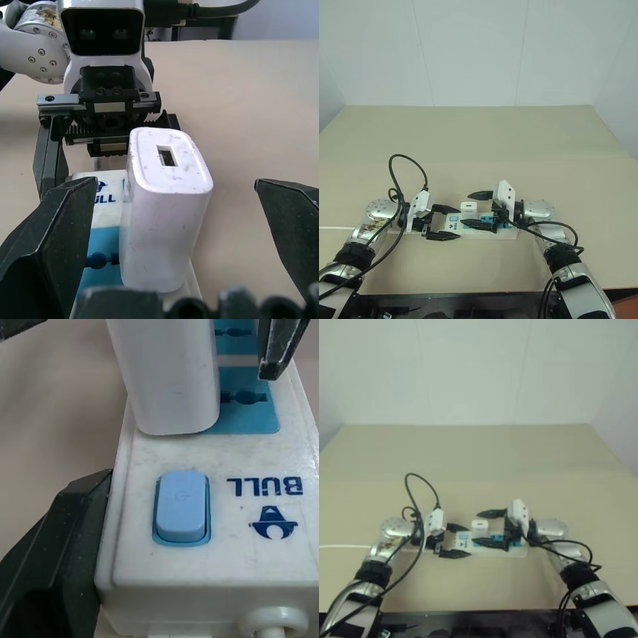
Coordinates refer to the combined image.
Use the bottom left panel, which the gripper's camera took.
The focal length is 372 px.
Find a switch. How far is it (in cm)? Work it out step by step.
Location: (180, 507)
Edge pixels: (154, 507), (208, 507)
Span in the image = 208 − 154 = 54 px
True span ≈ 1.3 cm
Depth = focal length × true span / span in the image = 372 × 1.3 / 54 = 9.0 cm
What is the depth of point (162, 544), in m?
0.08
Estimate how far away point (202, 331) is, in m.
0.08
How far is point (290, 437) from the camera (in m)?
0.10
